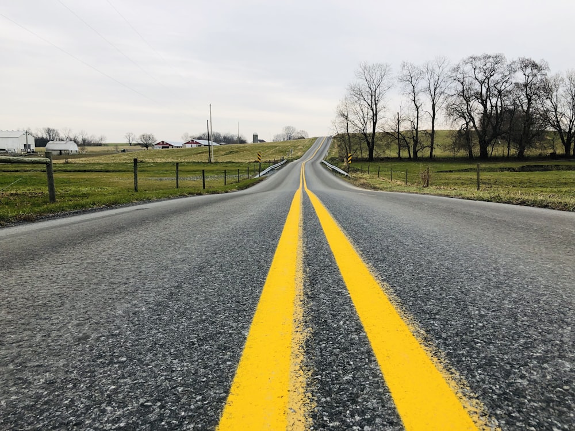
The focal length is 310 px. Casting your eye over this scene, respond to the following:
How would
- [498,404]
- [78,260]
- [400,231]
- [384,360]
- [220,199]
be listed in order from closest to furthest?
[498,404]
[384,360]
[78,260]
[400,231]
[220,199]

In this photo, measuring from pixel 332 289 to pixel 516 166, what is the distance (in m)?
44.7

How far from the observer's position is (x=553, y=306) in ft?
4.98

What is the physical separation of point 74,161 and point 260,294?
233 feet

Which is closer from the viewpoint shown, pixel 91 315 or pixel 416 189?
pixel 91 315

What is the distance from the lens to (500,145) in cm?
4900

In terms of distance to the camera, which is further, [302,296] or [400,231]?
[400,231]

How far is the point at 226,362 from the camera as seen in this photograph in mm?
1073

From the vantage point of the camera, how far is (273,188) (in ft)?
60.6

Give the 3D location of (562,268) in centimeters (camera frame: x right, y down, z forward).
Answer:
(194, 37, 217)

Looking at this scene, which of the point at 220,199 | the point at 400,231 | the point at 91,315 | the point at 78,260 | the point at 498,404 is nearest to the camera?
the point at 498,404

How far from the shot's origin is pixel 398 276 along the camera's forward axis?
1.97m

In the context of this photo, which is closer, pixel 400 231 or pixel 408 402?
pixel 408 402

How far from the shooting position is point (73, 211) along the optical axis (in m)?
6.29

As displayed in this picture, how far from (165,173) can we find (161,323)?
36692mm

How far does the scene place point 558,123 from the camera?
4534 centimetres

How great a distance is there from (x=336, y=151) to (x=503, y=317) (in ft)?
230

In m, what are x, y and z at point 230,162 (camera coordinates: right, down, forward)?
(-10.56, -9.91, 57.34)

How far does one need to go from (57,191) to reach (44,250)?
10.4m

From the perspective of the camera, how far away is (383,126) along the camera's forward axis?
51250mm

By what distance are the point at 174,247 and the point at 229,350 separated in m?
1.94

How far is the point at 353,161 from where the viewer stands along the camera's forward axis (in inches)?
2117

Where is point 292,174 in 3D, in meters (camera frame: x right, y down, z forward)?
(0.56, -4.19, 31.33)
